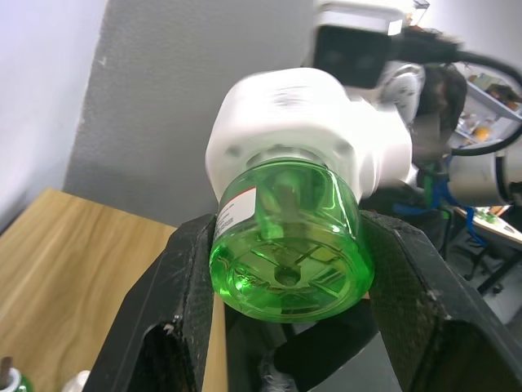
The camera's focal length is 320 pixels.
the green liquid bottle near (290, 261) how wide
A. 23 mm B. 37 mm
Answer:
B
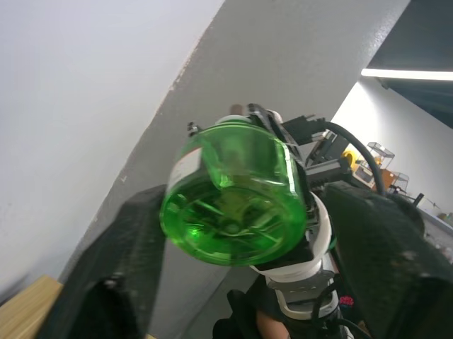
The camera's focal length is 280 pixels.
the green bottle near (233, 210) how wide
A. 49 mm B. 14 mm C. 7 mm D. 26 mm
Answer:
A
